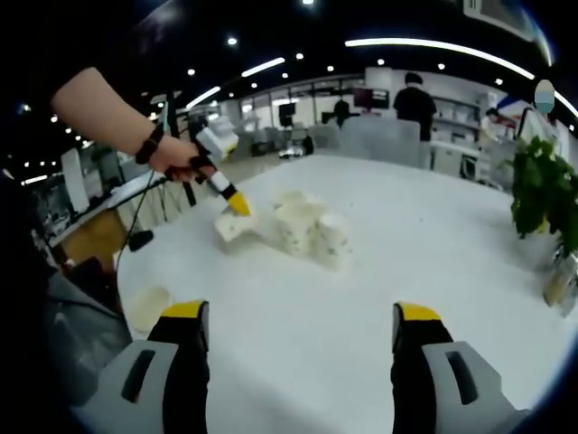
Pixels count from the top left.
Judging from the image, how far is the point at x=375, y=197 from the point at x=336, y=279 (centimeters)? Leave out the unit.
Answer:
36.6
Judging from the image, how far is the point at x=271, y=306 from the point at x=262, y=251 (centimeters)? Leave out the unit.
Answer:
14.1
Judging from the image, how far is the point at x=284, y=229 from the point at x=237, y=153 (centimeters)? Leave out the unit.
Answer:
517.7
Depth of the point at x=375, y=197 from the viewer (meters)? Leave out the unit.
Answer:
0.571
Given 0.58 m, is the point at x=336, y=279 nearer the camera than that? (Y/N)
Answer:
Y
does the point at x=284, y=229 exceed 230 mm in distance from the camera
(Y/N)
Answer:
Y
